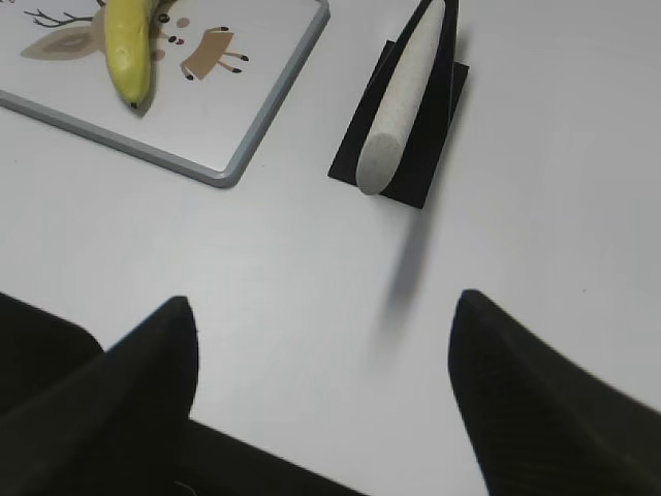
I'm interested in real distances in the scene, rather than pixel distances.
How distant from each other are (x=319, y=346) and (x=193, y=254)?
10.9 centimetres

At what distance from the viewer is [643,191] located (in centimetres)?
41.0

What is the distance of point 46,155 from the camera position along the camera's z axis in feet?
1.252

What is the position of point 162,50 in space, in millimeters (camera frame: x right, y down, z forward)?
(-142, -150, 427)

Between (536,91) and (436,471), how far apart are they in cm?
32.4

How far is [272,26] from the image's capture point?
0.449 meters

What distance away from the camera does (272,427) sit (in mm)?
310

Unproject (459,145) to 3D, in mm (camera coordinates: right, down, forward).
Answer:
(104, -69, 418)

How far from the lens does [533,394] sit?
0.083 meters

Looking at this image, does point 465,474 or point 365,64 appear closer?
point 465,474

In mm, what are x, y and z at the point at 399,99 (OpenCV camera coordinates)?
(32, -63, 245)

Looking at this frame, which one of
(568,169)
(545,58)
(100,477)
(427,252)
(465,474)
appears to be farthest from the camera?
(545,58)

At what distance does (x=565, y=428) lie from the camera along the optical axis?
0.074 m

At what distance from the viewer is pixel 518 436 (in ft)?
0.288

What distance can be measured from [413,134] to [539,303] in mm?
162

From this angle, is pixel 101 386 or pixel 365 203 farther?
pixel 365 203

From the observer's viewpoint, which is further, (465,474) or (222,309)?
(222,309)

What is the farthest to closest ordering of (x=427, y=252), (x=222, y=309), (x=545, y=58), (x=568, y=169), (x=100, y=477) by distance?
(x=545, y=58) → (x=568, y=169) → (x=427, y=252) → (x=222, y=309) → (x=100, y=477)

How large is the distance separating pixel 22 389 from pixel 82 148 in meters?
0.177

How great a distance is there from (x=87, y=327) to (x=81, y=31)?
25.6 centimetres

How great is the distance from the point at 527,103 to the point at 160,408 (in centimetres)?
42.6

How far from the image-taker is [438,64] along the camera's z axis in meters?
0.365

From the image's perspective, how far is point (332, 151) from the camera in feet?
1.330
